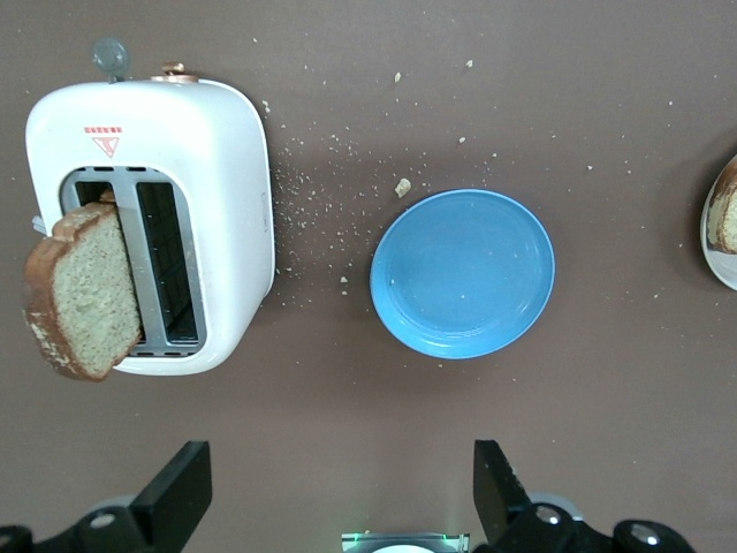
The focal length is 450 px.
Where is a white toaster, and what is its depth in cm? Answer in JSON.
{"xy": [175, 141], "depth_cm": 28.9}
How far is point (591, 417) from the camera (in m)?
0.587
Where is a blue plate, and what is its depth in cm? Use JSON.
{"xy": [464, 265], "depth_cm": 49.3}
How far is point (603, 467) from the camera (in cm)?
62.2
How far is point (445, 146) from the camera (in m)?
0.448
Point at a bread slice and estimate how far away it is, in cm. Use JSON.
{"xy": [83, 317], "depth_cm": 28.3}
